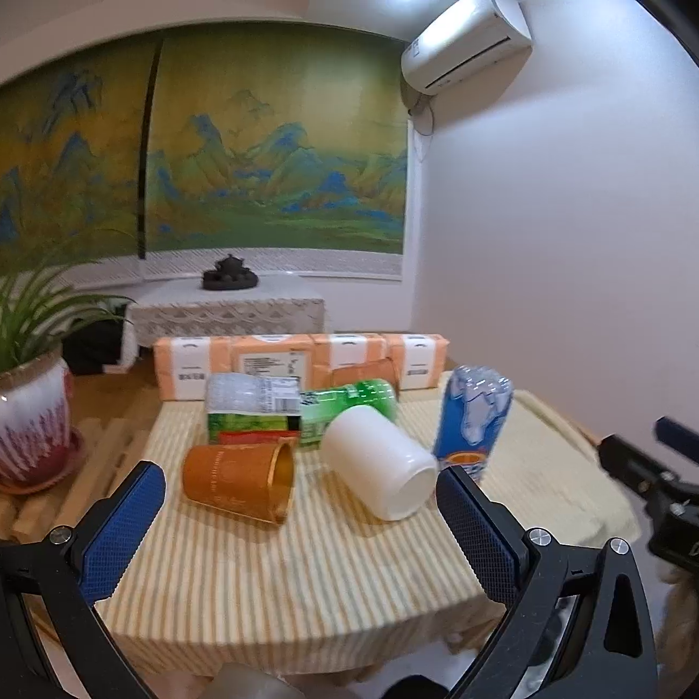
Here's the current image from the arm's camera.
Question: If every pixel's x is replaced by image width minus x, does the white cup at 387,469 then sit to the left or right of the potted plant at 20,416? Return JSON.
Answer: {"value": "left"}

Question: If a crop box centered on the potted plant were slid until it was centered on the white cup at 387,469, would it slide right or left? Return JSON.
Answer: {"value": "right"}

